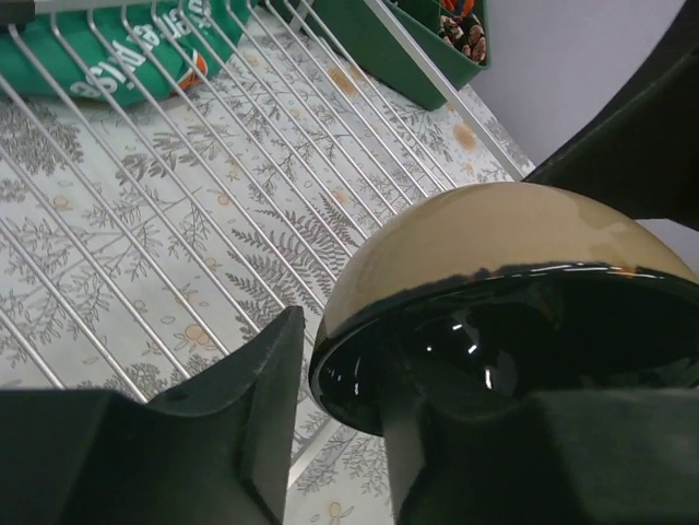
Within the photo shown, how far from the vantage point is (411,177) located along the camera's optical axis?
1.495 ft

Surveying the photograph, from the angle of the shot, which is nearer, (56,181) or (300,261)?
(56,181)

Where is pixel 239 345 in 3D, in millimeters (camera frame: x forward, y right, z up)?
(288, -68, -53)

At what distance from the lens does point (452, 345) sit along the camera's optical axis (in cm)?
17.1

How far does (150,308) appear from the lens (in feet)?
0.881

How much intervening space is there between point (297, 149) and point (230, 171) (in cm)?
7.6

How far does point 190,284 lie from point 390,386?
23.5 cm

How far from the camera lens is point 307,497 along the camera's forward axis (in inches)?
10.50

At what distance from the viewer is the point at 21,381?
0.220m

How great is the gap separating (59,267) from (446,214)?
0.803 ft

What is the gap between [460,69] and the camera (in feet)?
1.549

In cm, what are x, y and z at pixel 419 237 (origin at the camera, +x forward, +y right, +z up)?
(10.0, 1.8, 0.7)

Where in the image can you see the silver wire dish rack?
(217,164)

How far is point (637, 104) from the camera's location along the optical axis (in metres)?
0.142

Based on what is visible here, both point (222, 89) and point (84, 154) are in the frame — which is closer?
point (84, 154)

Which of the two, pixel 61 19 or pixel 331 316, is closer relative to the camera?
pixel 331 316

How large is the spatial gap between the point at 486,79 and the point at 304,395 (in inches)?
26.43

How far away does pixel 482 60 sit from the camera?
0.493m
